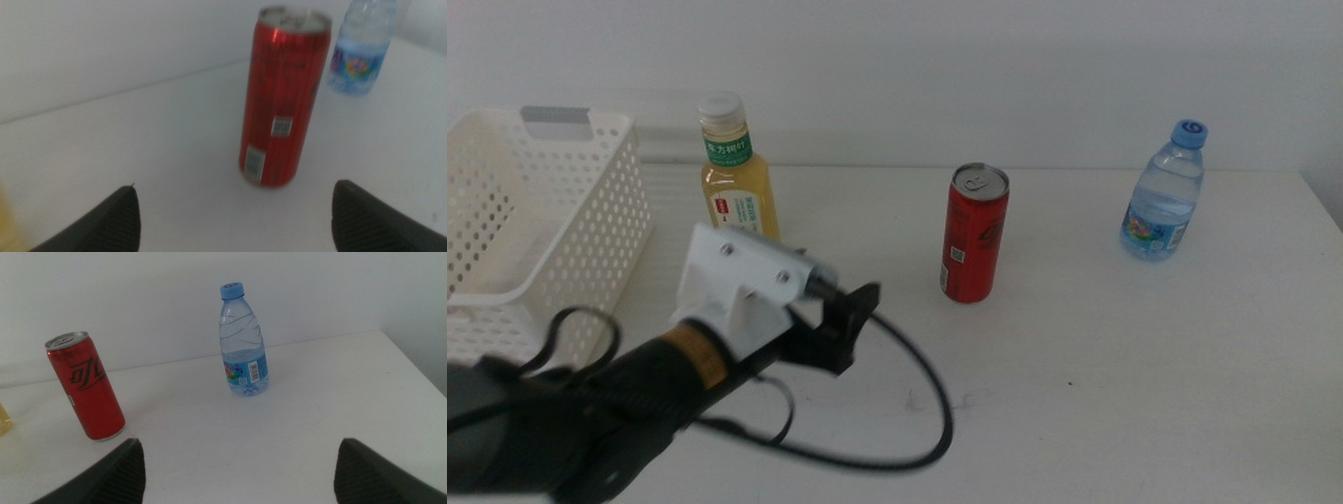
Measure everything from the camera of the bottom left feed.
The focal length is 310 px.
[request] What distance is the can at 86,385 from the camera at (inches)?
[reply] 16.2
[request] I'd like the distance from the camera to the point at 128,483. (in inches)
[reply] 4.0
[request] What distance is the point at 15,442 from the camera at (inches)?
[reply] 19.7
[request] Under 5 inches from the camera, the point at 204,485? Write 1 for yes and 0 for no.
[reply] 0
